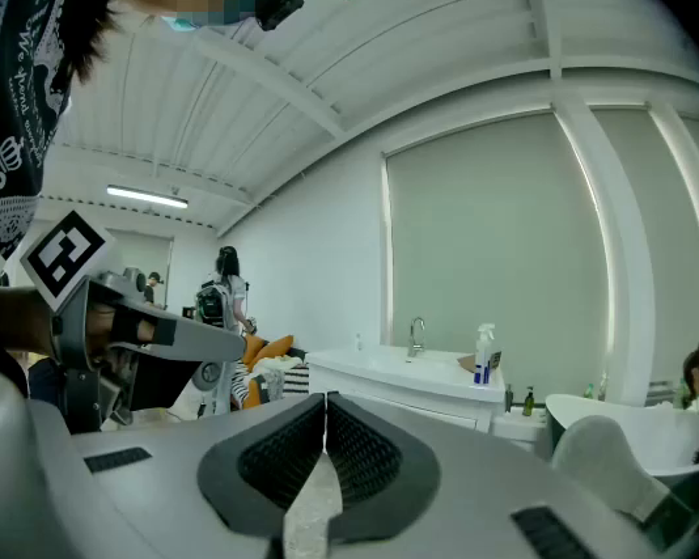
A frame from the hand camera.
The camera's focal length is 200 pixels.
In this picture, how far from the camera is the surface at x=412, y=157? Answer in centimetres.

~166.1 cm.

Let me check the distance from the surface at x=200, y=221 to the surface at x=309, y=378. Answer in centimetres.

~415.4 cm.

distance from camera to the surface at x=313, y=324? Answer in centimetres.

~182.1 cm.

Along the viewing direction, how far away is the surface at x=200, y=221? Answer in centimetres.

~340.5 cm.

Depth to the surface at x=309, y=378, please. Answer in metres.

~1.107 m.

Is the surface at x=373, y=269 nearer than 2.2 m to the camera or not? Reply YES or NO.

YES.

